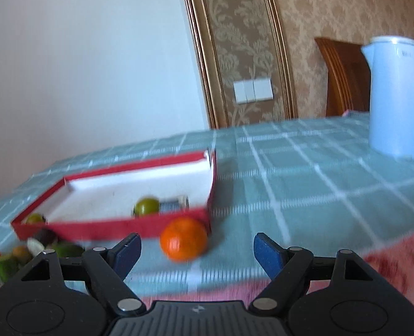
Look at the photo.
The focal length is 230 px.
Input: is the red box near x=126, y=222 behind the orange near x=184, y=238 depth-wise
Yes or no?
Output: Yes
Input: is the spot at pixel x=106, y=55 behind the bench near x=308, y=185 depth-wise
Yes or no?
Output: Yes
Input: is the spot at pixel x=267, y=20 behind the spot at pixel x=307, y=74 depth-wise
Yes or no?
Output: No
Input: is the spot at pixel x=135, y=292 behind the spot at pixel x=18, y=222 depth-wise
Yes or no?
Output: No
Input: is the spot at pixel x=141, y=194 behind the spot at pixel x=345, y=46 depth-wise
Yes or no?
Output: No
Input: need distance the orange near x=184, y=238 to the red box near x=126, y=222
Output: Approximately 77 mm
